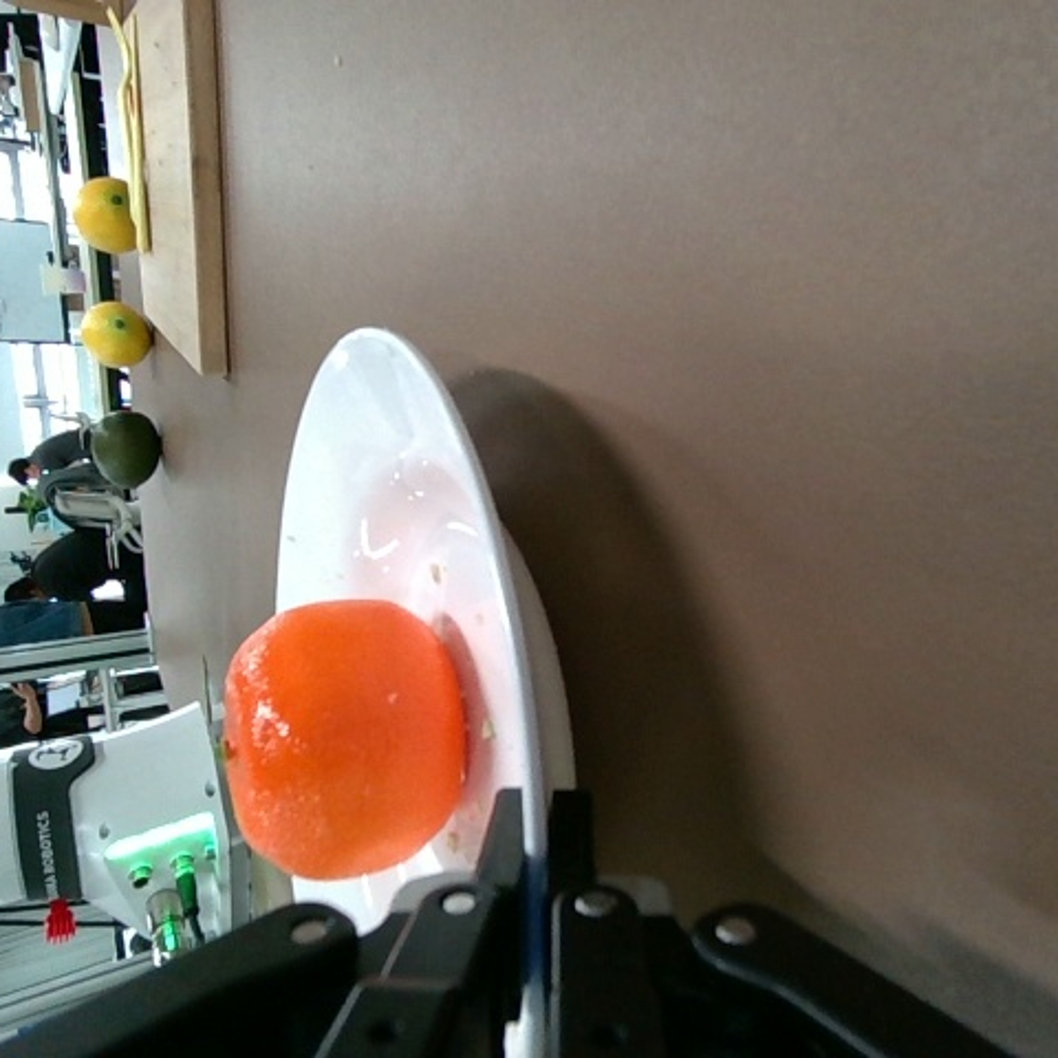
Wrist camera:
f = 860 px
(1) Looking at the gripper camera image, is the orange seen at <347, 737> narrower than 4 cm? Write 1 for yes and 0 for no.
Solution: 0
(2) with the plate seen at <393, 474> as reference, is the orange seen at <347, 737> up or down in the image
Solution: Down
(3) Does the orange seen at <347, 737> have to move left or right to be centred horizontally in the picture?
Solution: Right
